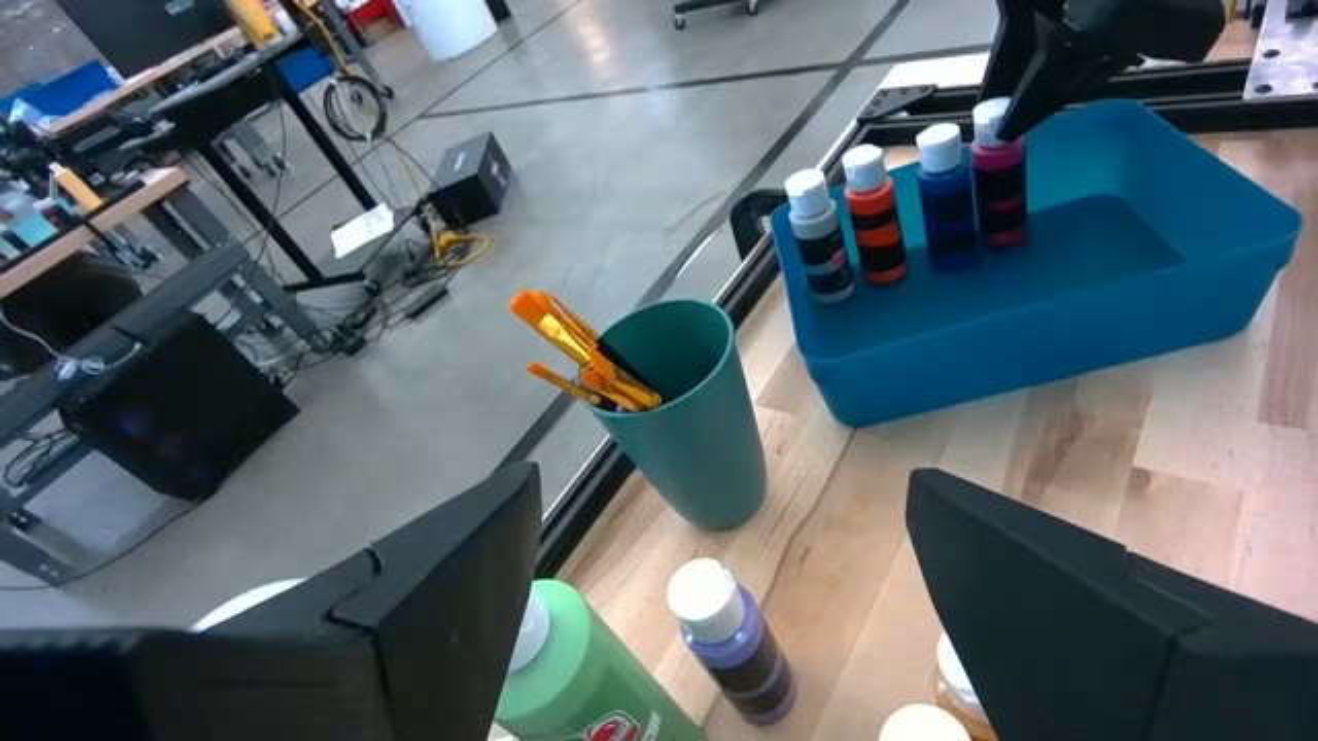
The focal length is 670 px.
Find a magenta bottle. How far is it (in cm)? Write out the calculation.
Pixel: (995, 155)
Edges: (995, 99), (1001, 247)
Apparent span = √((1001 − 995)² + (247 − 99)²) = 148 px
Actual span ≈ 10.2 cm
Depth = focal length × actual span ÷ apparent span = 670 × 10.2 ÷ 148 = 46.2 cm
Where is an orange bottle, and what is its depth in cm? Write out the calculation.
Pixel: (872, 192)
Edges: (862, 147), (885, 283)
Apparent span = √((885 − 862)² + (283 − 147)²) = 138 px
Actual span ≈ 10.1 cm
Depth = focal length × actual span ÷ apparent span = 670 × 10.1 ÷ 138 = 49.0 cm
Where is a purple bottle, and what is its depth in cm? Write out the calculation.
Pixel: (725, 630)
Edges: (703, 661), (763, 621)
Apparent span = √((763 − 703)² + (661 − 621)²) = 72 px
Actual span ≈ 2.9 cm
Depth = focal length × actual span ÷ apparent span = 670 × 2.9 ÷ 72 = 27.0 cm
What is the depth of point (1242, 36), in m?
0.545
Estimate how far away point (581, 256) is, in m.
2.514
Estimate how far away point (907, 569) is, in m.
0.340
